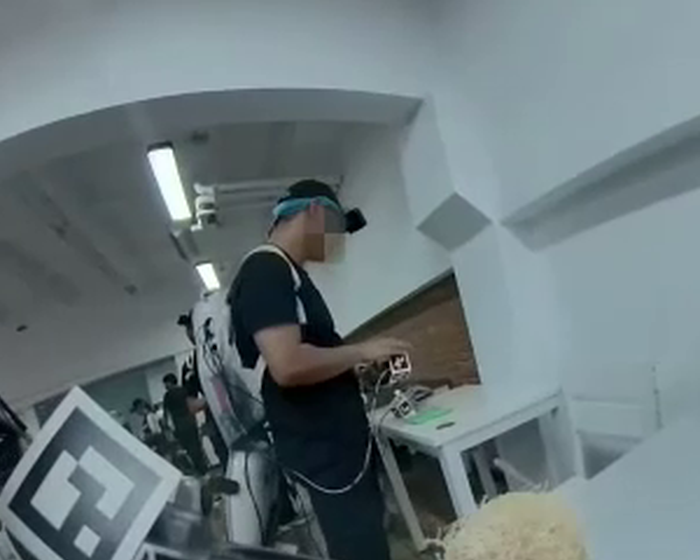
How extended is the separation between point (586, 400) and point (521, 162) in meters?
0.965

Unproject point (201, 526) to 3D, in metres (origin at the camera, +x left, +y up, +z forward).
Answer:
(0.085, -0.112, 0.159)

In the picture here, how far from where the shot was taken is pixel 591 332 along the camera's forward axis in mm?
1134

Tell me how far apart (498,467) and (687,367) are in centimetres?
130.8

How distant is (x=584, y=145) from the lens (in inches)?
40.10

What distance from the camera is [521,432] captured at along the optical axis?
142.3 centimetres

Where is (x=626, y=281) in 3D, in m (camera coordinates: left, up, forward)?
(-0.916, 0.058, 0.982)

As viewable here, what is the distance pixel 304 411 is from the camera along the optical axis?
974 millimetres

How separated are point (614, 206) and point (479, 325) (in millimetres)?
859

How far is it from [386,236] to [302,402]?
203.5 centimetres

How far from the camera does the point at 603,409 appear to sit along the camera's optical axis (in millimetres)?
810

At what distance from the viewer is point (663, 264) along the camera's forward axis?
0.841m

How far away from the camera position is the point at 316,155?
385.8 cm

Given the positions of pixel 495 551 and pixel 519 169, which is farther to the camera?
pixel 519 169

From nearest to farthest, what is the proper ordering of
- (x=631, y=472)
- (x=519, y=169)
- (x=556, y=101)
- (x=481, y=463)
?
(x=631, y=472) < (x=556, y=101) < (x=519, y=169) < (x=481, y=463)

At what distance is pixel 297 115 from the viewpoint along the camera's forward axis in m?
1.744

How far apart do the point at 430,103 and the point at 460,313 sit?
1.219m

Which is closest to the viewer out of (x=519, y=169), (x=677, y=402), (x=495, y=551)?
(x=495, y=551)

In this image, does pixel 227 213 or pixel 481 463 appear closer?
pixel 481 463

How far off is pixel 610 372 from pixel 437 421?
0.624 m

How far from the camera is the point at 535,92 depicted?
122.4 centimetres

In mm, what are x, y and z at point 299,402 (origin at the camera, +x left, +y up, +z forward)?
(151, -323, 982)

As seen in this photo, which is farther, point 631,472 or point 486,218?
point 486,218
